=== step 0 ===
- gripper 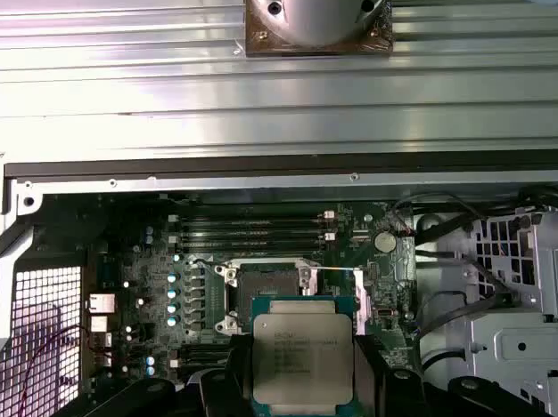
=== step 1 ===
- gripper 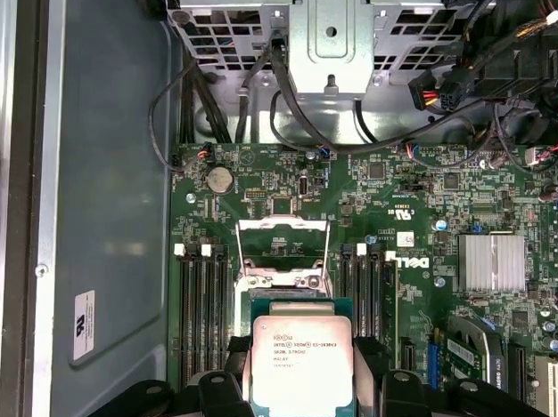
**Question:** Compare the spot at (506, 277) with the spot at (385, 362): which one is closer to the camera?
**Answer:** The spot at (385, 362) is closest.

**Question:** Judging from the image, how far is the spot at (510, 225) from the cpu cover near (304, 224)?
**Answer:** Roughly 6.3 inches.

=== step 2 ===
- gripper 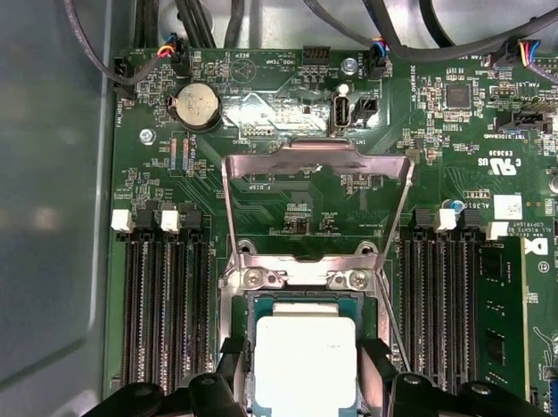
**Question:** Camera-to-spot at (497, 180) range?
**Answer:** Depth: 6.4 inches.

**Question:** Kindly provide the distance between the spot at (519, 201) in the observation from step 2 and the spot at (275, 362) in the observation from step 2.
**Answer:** Roughly 5.3 inches in a straight line.

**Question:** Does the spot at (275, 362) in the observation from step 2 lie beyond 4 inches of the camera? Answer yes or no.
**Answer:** Yes

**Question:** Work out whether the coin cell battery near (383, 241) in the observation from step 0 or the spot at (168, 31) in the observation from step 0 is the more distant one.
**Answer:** The spot at (168, 31) in the observation from step 0 is farther.

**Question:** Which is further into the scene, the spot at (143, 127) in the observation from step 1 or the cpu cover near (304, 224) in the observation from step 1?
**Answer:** The cpu cover near (304, 224) in the observation from step 1 is the more distant one.

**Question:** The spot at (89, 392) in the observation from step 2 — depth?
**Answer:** Approximately 5.9 inches.

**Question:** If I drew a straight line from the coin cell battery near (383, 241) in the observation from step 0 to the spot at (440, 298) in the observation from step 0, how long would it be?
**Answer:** Roughly 3.4 inches.

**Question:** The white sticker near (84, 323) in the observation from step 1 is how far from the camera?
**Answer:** The depth is 6.7 inches.

